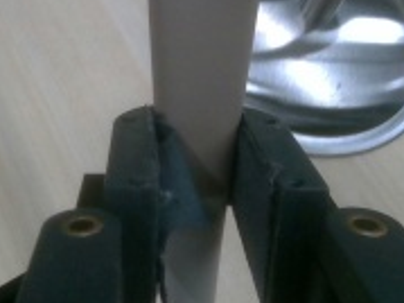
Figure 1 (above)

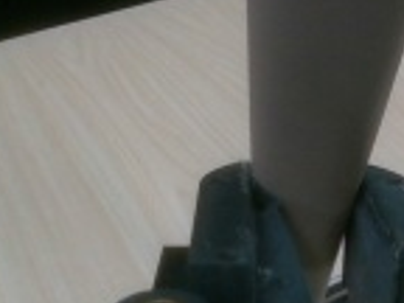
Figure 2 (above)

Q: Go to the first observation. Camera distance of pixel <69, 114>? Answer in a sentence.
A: That's 23.4 centimetres.
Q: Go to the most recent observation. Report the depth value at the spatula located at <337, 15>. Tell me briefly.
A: Around 6.7 centimetres.
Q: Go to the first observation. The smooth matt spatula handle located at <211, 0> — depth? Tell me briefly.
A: Close to 7.2 centimetres.
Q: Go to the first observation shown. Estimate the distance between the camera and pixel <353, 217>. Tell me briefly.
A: About 7.6 centimetres.
